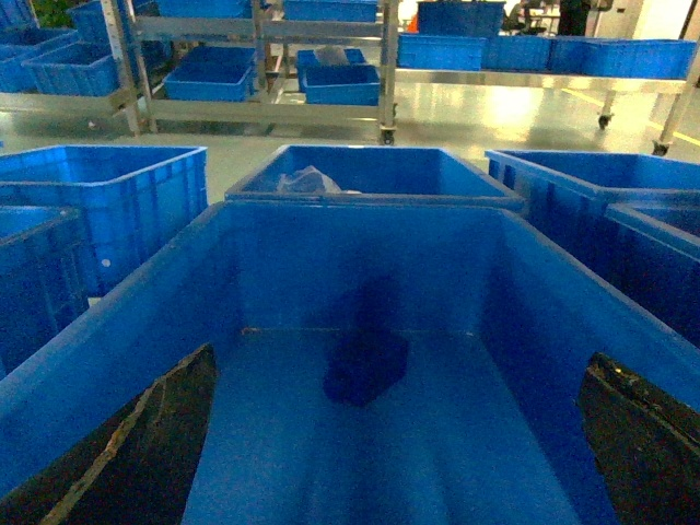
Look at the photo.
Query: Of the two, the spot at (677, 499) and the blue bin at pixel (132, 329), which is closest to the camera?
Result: spot at (677, 499)
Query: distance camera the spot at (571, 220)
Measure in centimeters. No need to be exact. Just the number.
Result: 59
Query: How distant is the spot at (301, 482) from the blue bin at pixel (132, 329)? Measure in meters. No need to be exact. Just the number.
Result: 0.18
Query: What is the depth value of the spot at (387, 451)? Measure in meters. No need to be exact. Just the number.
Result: 0.37
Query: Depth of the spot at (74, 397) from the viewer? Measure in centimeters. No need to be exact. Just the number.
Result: 21
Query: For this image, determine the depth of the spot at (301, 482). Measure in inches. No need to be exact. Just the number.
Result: 14
